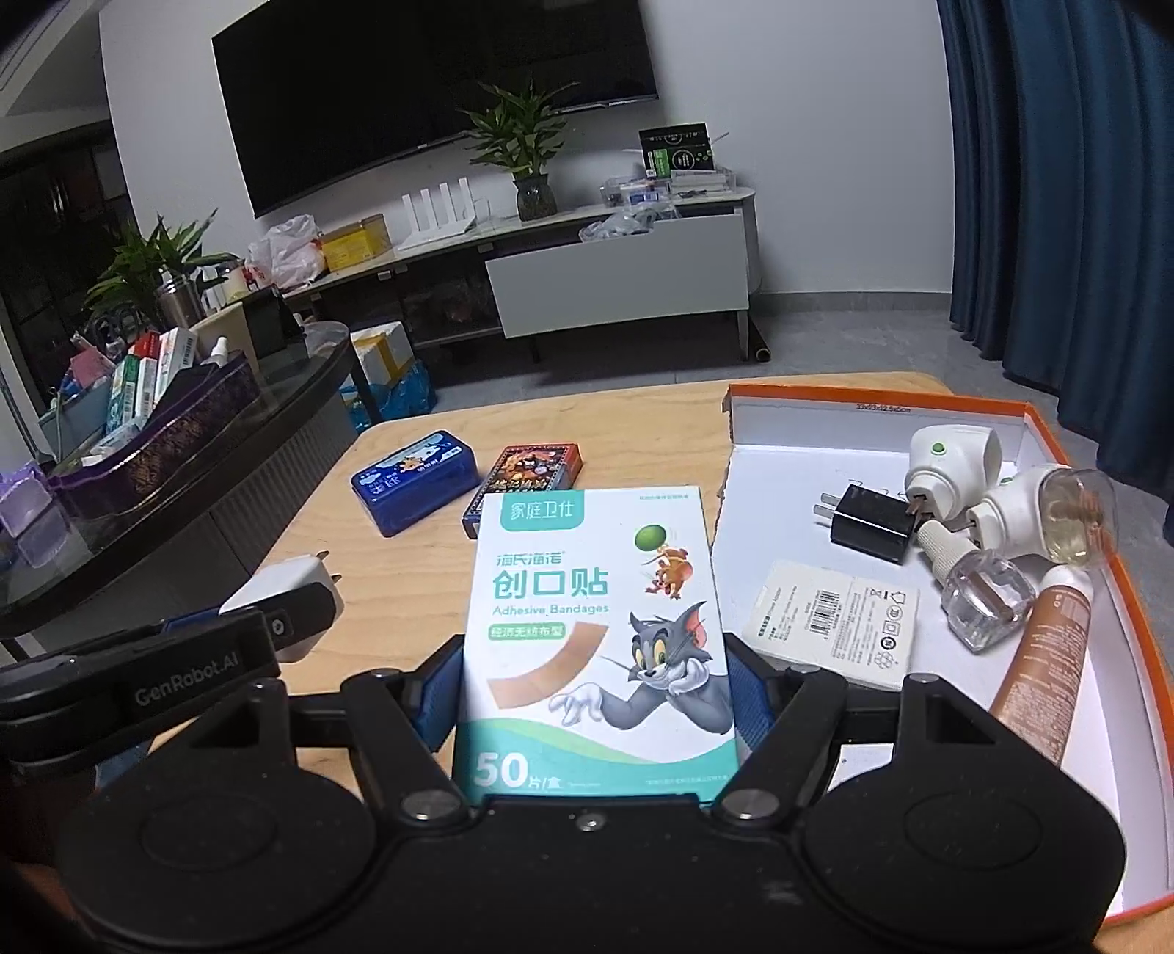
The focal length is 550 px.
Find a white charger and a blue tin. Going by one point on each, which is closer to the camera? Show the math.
White charger: pixel (955, 461), depth ~ 26.3 cm
Blue tin: pixel (425, 475), depth ~ 38.9 cm
Compare the depths: 26.3 < 38.9
Closer: white charger
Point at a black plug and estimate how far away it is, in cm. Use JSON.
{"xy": [870, 521], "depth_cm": 27.4}
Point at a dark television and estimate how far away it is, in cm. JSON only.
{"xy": [332, 91], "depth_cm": 119.5}
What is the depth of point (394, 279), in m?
1.36
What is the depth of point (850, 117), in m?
1.16
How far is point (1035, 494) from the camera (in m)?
0.22
